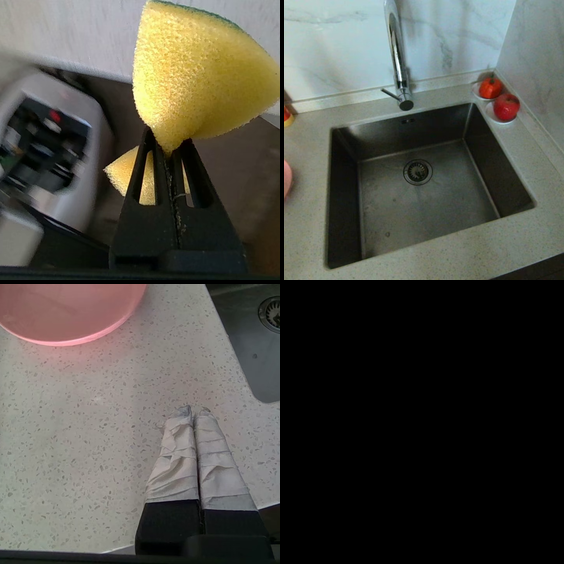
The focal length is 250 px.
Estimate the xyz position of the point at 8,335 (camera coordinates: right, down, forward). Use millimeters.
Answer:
(-163, -111, 335)

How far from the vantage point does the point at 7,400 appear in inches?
11.54

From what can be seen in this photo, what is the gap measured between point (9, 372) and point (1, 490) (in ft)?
0.441

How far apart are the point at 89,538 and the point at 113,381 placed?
16.3 cm

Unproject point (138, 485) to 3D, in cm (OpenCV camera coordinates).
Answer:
(-0.1, 5.9, 24.7)

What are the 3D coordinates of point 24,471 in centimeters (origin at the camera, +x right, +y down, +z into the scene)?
(-11.3, 4.7, 26.2)

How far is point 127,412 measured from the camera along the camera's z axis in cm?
27.5

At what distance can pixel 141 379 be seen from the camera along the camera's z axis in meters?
0.290

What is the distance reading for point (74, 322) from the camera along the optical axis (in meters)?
0.343

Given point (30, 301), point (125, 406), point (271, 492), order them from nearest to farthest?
point (271, 492)
point (125, 406)
point (30, 301)

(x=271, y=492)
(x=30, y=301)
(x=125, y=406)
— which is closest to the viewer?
(x=271, y=492)

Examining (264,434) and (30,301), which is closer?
(264,434)

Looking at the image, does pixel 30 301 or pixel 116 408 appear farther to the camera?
pixel 30 301

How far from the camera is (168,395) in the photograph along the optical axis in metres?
0.279

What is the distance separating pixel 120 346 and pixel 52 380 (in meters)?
0.088

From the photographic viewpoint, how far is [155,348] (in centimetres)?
30.6

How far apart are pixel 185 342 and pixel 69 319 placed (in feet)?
0.521

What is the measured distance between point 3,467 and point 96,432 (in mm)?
97

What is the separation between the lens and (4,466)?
0.266 metres

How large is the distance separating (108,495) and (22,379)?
0.544 ft

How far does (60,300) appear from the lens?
1.212ft

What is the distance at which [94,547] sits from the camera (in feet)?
0.758

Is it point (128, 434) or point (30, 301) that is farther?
point (30, 301)
